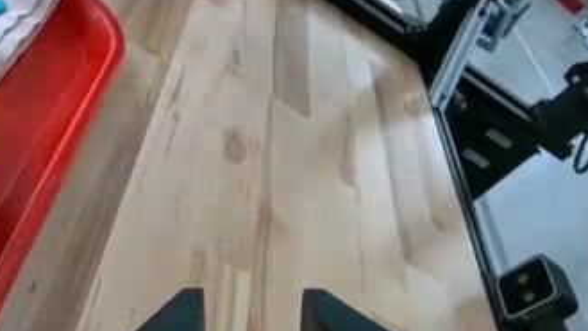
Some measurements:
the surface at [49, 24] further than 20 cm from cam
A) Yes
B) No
A
